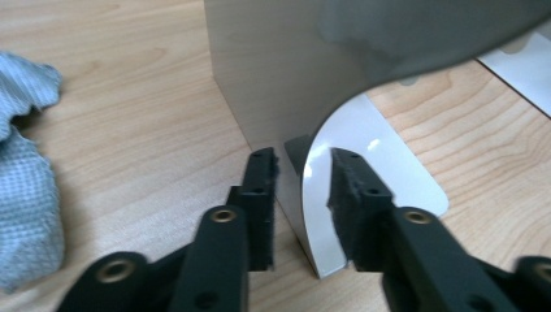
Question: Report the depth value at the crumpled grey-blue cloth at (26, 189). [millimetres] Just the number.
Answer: 125

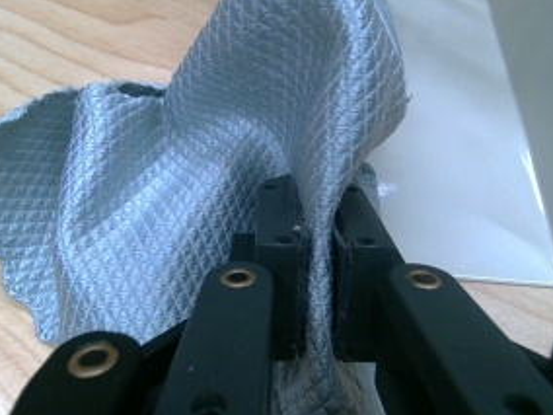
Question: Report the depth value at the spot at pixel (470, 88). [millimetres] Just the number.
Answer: 153

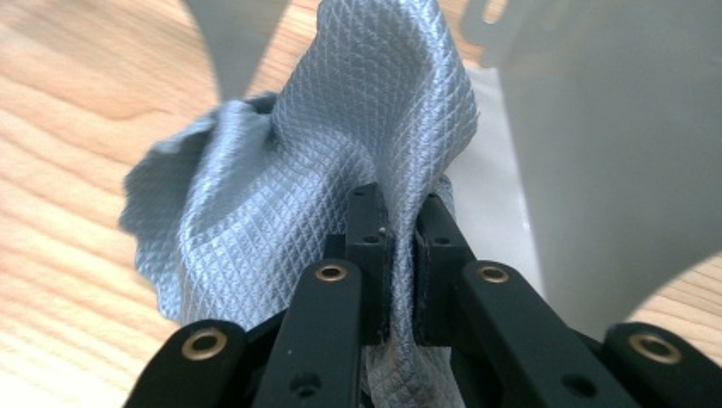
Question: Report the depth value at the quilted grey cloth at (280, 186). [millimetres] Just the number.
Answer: 100

